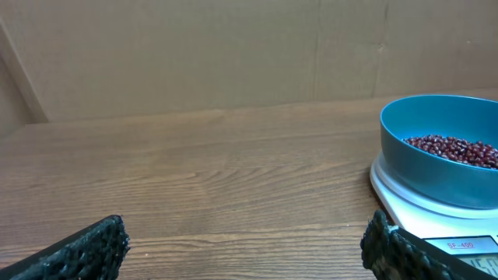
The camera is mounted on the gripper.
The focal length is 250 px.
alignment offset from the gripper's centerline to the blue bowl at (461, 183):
19 centimetres to the right, 6 centimetres down
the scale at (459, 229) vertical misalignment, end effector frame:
12 centimetres down
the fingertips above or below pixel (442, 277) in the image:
above
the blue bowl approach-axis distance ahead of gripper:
12 centimetres
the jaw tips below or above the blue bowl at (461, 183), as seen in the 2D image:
below
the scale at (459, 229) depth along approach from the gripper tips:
12 centimetres
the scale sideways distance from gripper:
21 centimetres to the right
